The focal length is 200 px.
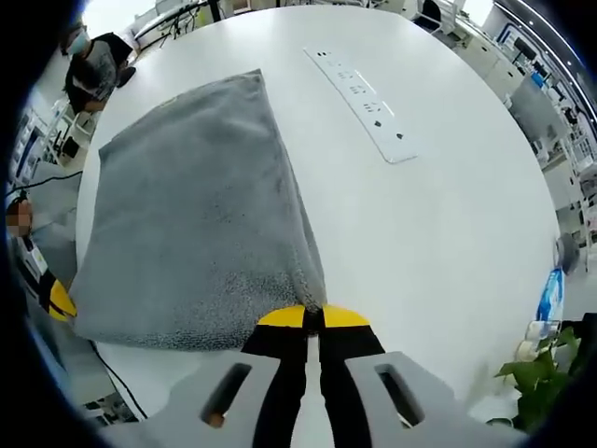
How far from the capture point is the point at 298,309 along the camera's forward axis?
0.103m

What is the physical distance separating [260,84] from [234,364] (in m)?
0.273

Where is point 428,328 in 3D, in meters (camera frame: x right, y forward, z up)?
(0.137, 0.163, -0.125)

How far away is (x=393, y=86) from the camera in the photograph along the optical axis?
0.255 metres

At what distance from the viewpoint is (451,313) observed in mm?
166

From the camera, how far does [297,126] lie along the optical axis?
223 mm

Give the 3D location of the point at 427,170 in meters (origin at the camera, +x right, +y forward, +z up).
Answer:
(0.155, 0.212, 0.059)

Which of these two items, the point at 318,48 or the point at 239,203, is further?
the point at 318,48

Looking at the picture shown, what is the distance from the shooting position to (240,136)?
0.170 m

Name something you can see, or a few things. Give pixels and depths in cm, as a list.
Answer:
- long white power strip [362, 105]: 23.7 cm

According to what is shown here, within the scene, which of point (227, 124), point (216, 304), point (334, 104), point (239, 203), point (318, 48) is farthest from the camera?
point (318, 48)

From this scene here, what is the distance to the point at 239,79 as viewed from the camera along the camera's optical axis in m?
0.209

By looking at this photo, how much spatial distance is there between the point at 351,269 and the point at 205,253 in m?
0.131

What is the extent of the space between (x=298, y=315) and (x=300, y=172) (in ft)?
0.490

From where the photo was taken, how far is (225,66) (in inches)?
10.47

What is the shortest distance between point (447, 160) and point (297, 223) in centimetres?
23.6

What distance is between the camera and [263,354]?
6.3 centimetres

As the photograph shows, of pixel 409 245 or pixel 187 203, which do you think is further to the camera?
pixel 409 245
